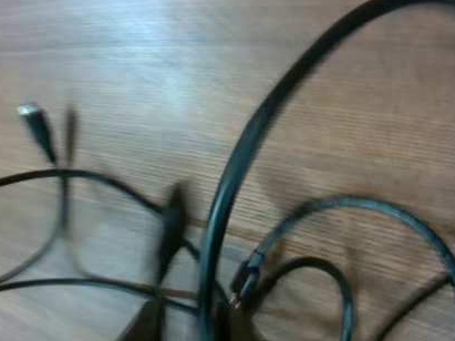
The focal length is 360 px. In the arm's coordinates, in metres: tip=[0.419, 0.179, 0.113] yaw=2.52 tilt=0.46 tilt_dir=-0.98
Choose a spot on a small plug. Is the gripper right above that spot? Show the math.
Small plug: at (31, 112)
Spot straight below the gripper: (287, 196)
Error right in the picture ~ -0.197 m
Error up in the picture ~ 0.040 m
Picture right, in the arm's axes = (cos(yaw), sin(yaw)) = (cos(2.52), sin(2.52)) = (-0.813, 0.582)
Picture up, in the arm's axes = (-sin(yaw), cos(yaw)) = (-0.582, -0.813)
Move = error right * picture right + error up * picture up = -0.197 * (-0.813, 0.582) + 0.040 * (-0.582, -0.813) = (0.137, -0.147) m
New position = tip + move = (0.419, 0.179) + (0.137, -0.147) = (0.556, 0.032) m
Length of the move = sqrt(0.137**2 + (-0.147)**2) = 0.201 m
Lined up (within 0.02 m)? 0.201 >= 0.02, so no
